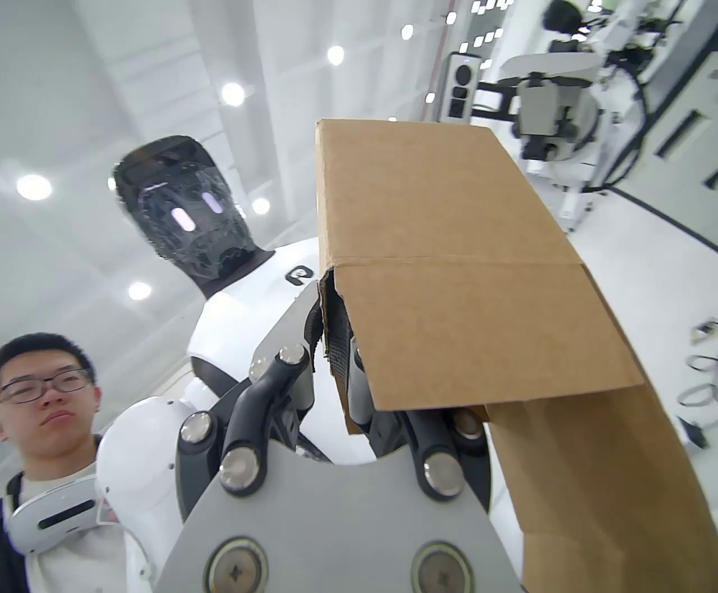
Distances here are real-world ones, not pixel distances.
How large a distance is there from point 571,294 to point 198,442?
0.12m

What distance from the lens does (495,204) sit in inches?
3.95

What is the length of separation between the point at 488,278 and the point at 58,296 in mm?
4083

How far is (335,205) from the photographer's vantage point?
3.71 inches

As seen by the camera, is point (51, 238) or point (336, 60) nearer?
point (51, 238)

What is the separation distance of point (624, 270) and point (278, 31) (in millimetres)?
4615

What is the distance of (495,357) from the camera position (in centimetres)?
7.0

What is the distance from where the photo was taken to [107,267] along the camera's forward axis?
299.0 cm

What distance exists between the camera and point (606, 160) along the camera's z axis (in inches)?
11.18

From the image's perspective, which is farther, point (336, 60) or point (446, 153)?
point (336, 60)

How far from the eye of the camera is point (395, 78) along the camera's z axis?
5.27 meters

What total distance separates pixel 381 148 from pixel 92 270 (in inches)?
155.32

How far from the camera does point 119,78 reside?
7.255ft

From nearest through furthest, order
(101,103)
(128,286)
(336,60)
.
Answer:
(101,103)
(128,286)
(336,60)

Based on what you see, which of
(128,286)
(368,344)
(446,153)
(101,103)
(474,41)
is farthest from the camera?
(474,41)

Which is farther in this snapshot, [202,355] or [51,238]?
[51,238]

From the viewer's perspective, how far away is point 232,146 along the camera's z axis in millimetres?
3618

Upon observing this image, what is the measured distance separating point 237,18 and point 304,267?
4131 millimetres

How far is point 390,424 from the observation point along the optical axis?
0.245 feet

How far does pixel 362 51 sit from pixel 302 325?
233.53 inches

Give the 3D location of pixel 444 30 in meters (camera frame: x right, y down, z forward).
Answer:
(2.207, -5.672, 5.424)

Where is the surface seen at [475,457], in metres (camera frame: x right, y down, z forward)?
(0.033, 0.042, 0.065)

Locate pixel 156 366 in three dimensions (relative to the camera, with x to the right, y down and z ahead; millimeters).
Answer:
(-2838, 1172, 4010)
